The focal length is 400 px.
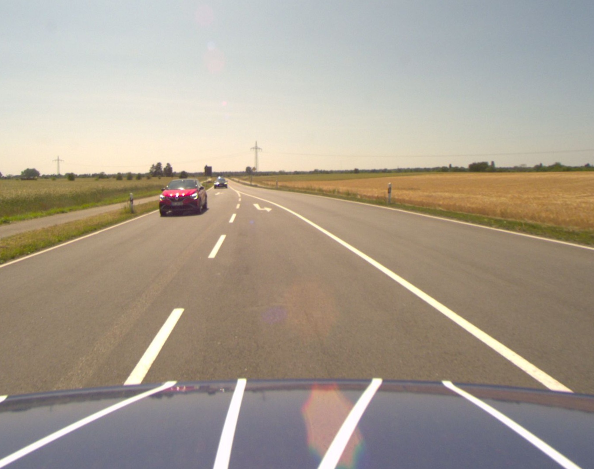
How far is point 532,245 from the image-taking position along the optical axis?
9168mm

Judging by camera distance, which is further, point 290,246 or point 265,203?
point 265,203

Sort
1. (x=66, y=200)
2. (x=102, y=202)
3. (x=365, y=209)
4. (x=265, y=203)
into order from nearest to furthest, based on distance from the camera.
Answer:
(x=365, y=209), (x=265, y=203), (x=66, y=200), (x=102, y=202)

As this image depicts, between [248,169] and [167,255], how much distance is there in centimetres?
6011

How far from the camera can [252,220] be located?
1488cm

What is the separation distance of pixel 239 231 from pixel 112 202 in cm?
1948

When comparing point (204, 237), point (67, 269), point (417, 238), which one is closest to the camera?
point (67, 269)

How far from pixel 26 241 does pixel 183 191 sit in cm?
743

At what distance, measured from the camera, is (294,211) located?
17789 millimetres

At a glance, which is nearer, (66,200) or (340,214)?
(340,214)

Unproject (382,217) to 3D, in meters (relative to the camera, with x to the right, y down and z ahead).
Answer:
(2.91, -0.66, 14.81)

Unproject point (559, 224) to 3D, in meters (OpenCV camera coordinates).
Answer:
(11.51, -0.59, 19.80)

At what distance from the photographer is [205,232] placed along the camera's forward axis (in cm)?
1208

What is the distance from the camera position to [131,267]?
753 cm

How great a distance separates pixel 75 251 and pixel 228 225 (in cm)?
522

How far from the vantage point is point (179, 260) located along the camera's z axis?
816 cm

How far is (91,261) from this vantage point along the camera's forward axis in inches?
323

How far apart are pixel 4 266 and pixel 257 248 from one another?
5.47m

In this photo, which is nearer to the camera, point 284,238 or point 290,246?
point 290,246

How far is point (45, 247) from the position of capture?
9688mm

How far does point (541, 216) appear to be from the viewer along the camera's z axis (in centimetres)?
2067

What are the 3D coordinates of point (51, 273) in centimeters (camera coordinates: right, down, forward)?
(-470, 77, 720)

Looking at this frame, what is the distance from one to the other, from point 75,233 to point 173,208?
4916mm
